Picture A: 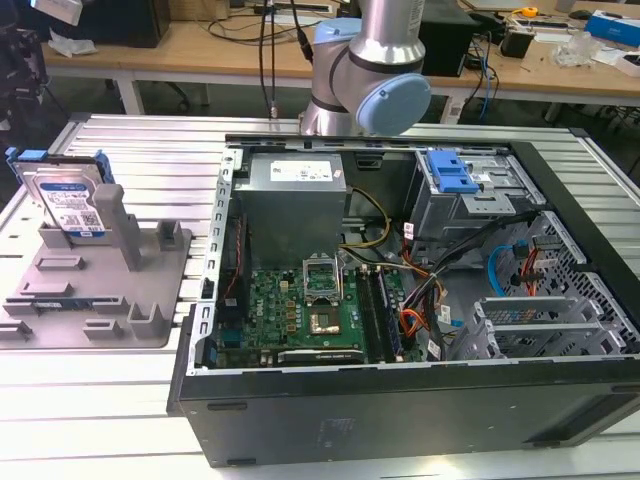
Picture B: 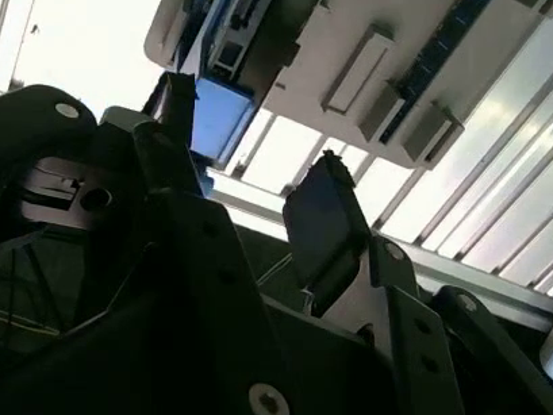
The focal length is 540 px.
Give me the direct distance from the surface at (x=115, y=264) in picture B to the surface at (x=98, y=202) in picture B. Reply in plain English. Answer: Approximately 0.013 meters.
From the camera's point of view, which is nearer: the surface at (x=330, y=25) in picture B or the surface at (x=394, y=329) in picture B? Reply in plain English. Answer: It's the surface at (x=394, y=329) in picture B.
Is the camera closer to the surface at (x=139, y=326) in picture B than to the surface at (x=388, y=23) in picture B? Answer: Yes
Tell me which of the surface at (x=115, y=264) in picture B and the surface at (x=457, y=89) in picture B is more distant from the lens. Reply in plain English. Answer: I think the surface at (x=457, y=89) in picture B.
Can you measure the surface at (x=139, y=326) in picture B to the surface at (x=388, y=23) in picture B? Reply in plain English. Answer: I get 0.290 meters.
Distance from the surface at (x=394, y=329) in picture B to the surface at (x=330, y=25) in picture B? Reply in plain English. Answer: That's roughly 0.257 meters.
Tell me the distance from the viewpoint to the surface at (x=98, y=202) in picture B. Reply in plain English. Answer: Its depth is about 0.102 meters.
